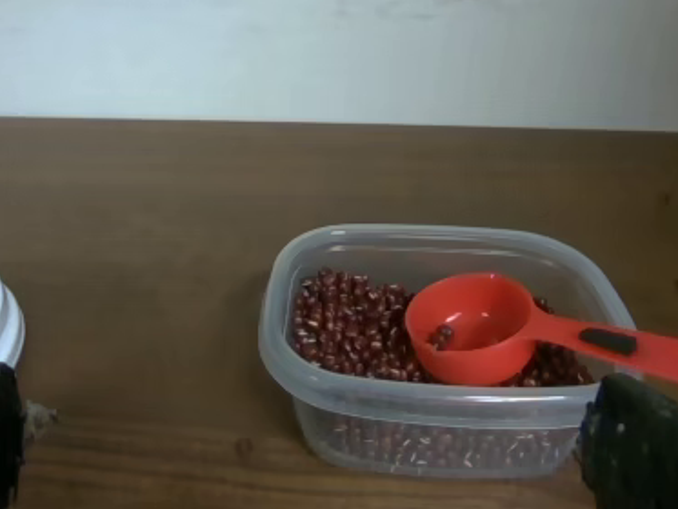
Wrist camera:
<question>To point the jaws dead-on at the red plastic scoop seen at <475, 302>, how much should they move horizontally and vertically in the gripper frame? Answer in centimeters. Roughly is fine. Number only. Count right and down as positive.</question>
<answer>(8, 11)</answer>
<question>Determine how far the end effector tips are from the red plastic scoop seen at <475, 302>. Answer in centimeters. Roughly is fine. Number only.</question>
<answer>22</answer>
